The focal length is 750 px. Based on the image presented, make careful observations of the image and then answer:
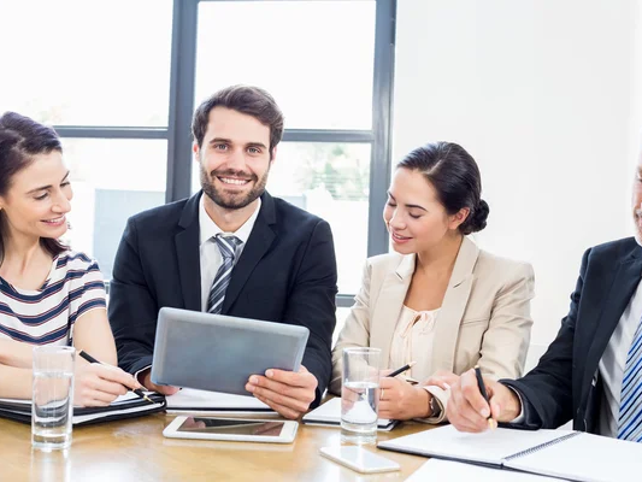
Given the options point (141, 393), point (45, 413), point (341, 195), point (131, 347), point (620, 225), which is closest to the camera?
point (45, 413)

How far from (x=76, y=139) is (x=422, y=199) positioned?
2537mm

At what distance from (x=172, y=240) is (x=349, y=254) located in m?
1.67

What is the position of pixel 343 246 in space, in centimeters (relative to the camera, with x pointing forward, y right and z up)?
(389, 12, -3)

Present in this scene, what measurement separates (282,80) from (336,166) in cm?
56

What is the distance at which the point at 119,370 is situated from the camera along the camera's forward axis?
1.60 m

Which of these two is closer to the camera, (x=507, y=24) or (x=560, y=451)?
(x=560, y=451)

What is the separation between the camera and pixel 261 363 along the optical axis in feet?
5.14

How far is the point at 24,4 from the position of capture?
4348mm

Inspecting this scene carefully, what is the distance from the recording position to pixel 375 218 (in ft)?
12.5

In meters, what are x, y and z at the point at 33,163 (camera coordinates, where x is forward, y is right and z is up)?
(2.06, -0.78, 0.21)

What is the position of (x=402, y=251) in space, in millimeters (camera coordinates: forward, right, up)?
(2345, 256, -32)

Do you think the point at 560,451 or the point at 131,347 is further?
the point at 131,347

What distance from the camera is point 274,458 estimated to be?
4.34ft

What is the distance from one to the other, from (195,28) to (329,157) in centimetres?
101

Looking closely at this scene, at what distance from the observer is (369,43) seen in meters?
3.91

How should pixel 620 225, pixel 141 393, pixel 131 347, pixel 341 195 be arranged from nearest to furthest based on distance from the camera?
pixel 141 393 < pixel 131 347 < pixel 620 225 < pixel 341 195

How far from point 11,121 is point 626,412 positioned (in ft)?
5.81

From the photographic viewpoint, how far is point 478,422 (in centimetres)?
145

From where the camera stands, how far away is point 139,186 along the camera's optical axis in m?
4.15

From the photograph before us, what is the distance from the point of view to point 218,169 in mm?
2366

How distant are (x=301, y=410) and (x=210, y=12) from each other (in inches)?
117

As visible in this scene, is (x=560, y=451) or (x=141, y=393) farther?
(x=141, y=393)
